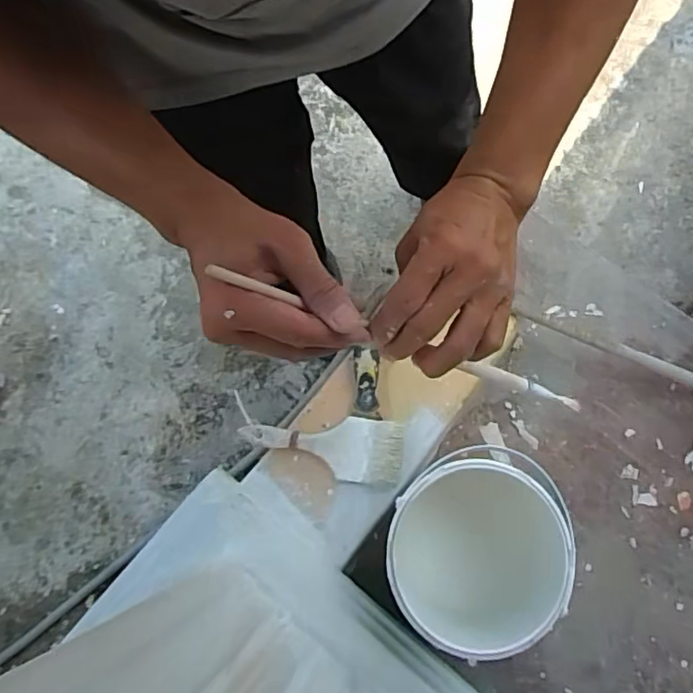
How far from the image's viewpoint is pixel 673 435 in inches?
29.22

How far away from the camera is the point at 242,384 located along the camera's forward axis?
124.2cm

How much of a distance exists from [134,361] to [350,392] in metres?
0.741

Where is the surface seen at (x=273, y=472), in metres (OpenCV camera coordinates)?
(-0.082, 0.149, 0.723)

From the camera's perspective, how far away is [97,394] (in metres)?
1.295

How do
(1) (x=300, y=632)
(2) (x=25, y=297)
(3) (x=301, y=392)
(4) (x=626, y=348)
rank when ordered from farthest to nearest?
1. (2) (x=25, y=297)
2. (3) (x=301, y=392)
3. (4) (x=626, y=348)
4. (1) (x=300, y=632)

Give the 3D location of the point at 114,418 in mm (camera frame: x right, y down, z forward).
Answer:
(-471, 143, 1278)

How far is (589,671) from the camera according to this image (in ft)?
2.353

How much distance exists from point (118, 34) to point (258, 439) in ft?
1.464

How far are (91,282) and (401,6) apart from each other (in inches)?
41.53

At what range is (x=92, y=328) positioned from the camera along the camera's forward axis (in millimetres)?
1326

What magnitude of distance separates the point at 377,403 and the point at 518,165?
40.5cm

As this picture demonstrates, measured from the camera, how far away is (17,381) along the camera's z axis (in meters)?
1.319

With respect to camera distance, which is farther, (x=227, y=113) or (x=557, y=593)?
(x=227, y=113)

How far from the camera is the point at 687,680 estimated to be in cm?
69.7

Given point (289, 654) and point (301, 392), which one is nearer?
point (289, 654)

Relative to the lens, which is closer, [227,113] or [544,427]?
[227,113]

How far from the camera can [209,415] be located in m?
1.249

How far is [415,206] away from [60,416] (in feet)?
2.892

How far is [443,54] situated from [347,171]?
2.414 ft

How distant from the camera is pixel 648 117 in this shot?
1.236 meters

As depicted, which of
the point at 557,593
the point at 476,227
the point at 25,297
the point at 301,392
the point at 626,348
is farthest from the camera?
the point at 25,297

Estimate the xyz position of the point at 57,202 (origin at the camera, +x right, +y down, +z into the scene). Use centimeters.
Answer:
(-66.5, -34.6, 141.3)
